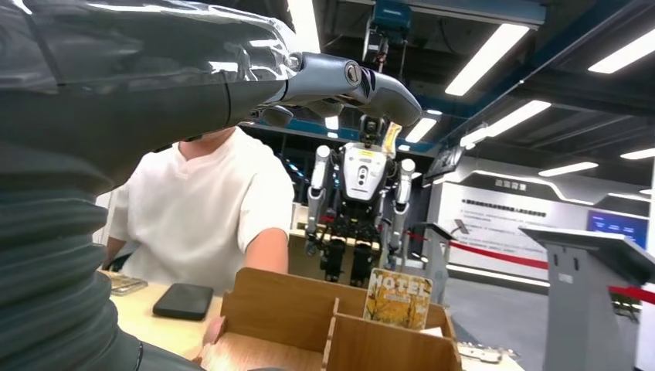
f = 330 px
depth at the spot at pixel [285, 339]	12 in
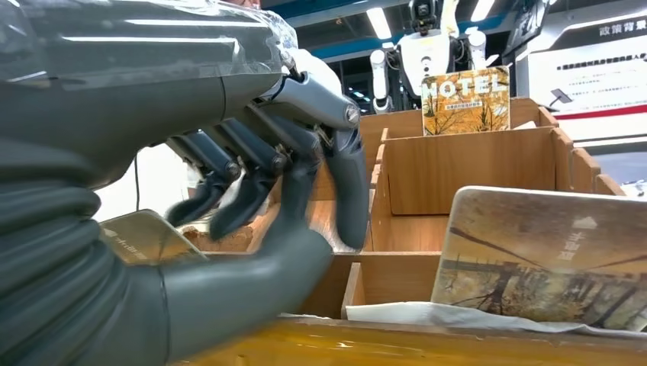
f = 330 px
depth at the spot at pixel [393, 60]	78 in
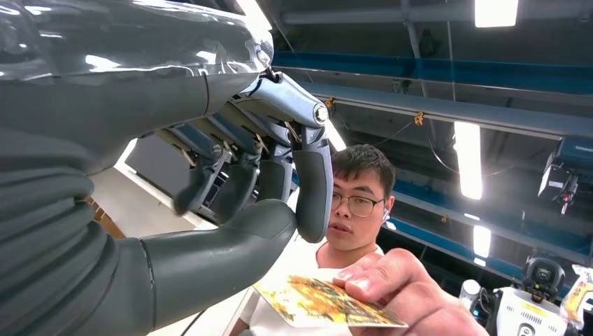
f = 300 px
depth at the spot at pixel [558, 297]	62 in
